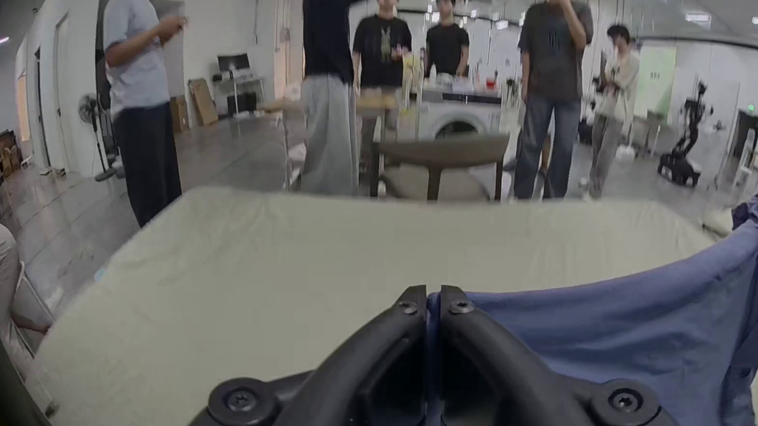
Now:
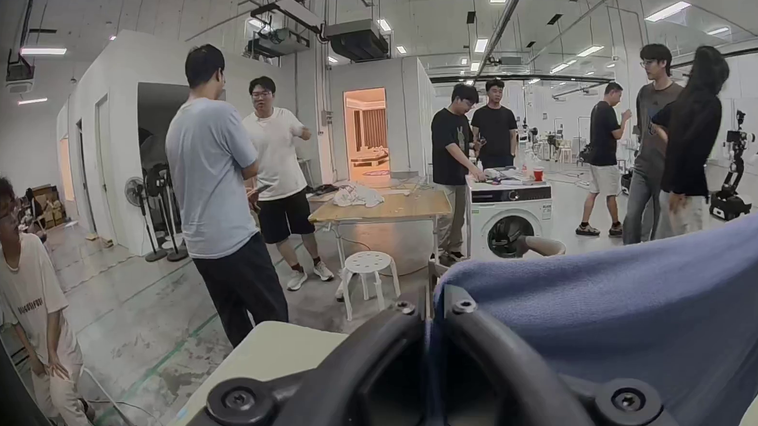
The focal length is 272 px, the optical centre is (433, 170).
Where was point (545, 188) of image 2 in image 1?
[496, 98]
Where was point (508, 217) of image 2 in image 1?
[455, 121]
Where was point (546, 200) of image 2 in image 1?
[496, 108]
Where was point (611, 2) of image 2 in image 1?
out of view
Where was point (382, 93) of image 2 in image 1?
hidden
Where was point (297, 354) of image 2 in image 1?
[226, 207]
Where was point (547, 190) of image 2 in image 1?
[496, 98]
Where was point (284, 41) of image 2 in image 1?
out of view
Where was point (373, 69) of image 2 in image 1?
out of view
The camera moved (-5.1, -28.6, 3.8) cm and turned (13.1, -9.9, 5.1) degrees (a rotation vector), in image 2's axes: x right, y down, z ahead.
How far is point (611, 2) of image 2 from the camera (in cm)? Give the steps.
In image 1: out of view, so can't triangulate
Estimated depth ≈ 527.1 cm
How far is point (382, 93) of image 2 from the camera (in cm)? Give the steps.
In image 1: hidden, so can't triangulate
Estimated depth ≈ 690.5 cm
